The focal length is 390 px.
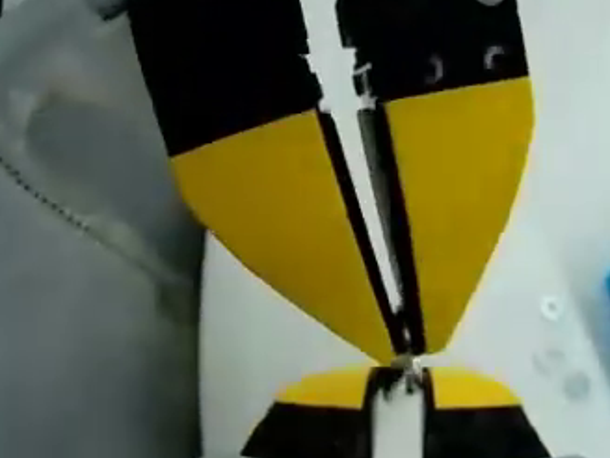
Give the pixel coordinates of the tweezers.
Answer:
(369, 188)

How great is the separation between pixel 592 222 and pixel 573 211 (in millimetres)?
16

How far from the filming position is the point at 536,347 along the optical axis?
6.84 inches

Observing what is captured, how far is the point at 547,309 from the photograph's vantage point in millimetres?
184

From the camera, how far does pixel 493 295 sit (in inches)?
7.63

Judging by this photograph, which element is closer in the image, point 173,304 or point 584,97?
point 173,304

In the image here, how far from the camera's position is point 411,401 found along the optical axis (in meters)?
0.169

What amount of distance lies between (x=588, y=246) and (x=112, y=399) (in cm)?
29.1

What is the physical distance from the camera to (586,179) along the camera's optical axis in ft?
0.757

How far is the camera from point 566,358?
167 mm

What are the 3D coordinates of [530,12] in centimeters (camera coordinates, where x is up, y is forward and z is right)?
(27.9, 39.0, 28.3)

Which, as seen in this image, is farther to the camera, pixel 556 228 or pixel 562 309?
pixel 556 228

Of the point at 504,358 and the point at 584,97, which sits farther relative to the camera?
the point at 584,97

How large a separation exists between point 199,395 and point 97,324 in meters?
0.073

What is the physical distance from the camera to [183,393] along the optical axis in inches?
7.28

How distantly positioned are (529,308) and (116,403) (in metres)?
0.225

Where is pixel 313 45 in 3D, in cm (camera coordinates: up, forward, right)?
(17.0, 34.1, 0.3)

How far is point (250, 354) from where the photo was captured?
0.618ft
